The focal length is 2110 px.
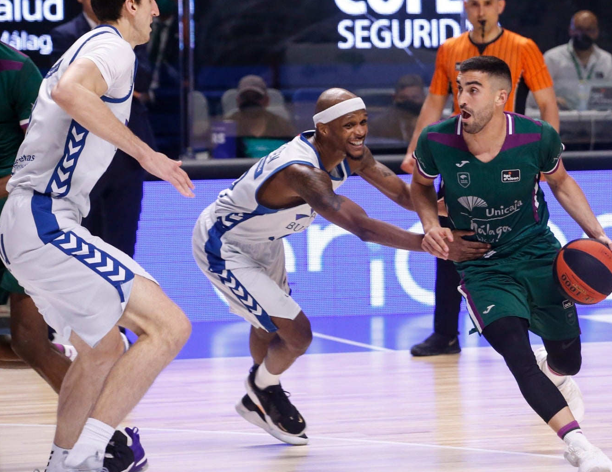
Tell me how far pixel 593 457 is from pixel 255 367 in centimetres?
242

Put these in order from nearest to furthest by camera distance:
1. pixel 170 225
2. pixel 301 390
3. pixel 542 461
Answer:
1. pixel 542 461
2. pixel 301 390
3. pixel 170 225

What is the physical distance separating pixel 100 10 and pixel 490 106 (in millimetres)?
1981

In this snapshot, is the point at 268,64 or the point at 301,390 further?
the point at 268,64

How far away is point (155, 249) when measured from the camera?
14.5m

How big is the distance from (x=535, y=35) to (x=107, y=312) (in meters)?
13.2

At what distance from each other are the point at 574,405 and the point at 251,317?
56.6 inches

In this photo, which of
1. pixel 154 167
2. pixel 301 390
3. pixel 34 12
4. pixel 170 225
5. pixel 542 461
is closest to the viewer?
pixel 154 167

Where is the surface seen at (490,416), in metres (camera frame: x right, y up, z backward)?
(0.87, -0.85, -9.94)

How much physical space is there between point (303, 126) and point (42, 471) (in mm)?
9321

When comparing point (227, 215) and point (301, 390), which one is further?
point (301, 390)

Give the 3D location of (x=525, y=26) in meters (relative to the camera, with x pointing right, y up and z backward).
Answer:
(2.03, 1.94, -19.52)

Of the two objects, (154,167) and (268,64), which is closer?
(154,167)

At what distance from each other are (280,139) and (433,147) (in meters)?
8.19

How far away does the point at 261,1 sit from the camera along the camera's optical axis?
18.7m

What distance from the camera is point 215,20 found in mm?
18245

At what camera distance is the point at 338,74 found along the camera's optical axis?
724 inches

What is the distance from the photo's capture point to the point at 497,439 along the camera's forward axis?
29.8 ft

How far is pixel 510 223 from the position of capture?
8.72 m

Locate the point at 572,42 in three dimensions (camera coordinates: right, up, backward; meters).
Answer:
(2.28, 1.66, -18.10)

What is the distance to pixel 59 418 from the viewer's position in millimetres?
7302

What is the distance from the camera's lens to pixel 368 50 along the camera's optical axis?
1852 centimetres

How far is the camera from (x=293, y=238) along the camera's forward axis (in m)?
14.7
